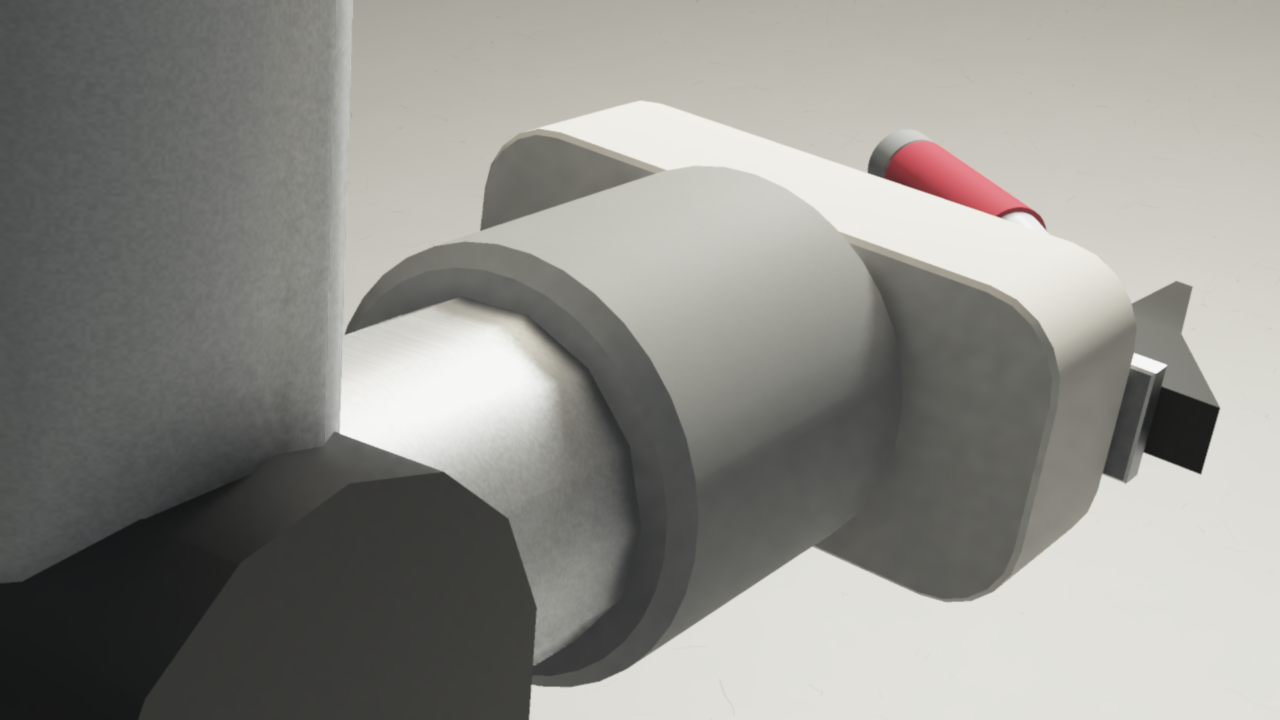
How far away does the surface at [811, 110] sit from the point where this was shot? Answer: 1353 millimetres
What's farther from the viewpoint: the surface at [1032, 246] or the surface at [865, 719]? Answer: the surface at [865, 719]
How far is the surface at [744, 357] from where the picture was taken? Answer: 275 millimetres
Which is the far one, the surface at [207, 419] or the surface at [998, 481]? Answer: the surface at [998, 481]
